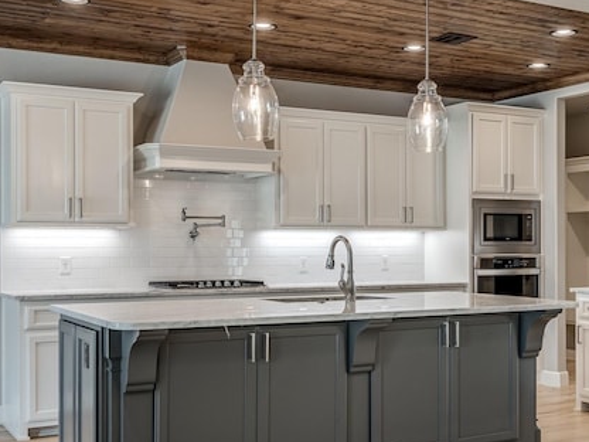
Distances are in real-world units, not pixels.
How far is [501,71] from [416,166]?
3.48ft

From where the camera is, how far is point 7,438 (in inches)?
220

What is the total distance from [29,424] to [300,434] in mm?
2254

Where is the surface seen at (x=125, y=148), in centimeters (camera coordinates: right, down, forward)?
(-118, -51, 611)

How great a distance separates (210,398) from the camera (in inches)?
153

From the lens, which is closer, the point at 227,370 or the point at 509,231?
the point at 227,370

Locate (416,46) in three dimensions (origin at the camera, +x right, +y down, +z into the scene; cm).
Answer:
(89, -127, 619)

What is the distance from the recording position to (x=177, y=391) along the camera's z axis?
382 centimetres

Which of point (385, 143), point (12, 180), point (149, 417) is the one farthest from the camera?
point (385, 143)

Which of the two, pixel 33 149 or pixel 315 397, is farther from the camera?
pixel 33 149

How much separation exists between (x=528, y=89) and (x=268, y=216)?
8.75 ft

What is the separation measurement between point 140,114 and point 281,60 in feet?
3.78

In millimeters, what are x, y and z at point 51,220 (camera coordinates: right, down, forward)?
(-1623, -2, 5886)

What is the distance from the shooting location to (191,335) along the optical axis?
12.6 feet

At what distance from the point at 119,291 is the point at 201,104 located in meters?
1.46

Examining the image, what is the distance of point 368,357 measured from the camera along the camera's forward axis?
13.8 ft

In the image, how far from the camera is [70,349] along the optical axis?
168 inches

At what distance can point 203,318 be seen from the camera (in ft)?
12.2

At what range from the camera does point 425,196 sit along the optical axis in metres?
7.36

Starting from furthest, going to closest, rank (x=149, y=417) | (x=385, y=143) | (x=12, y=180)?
(x=385, y=143) → (x=12, y=180) → (x=149, y=417)

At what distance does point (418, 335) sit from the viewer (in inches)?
173

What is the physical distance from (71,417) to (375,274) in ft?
12.4
